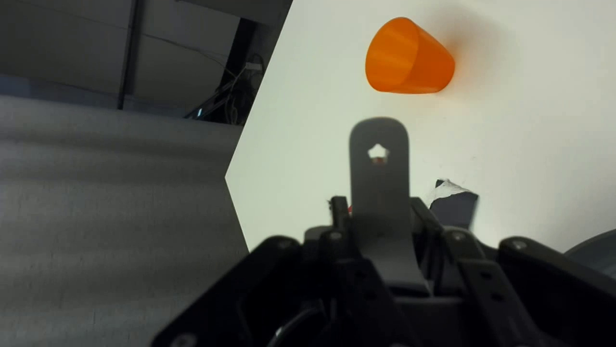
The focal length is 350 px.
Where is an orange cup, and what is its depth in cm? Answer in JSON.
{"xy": [398, 49], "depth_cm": 42.1}
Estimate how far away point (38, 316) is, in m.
1.029
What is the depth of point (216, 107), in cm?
333.8
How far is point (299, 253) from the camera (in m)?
0.120
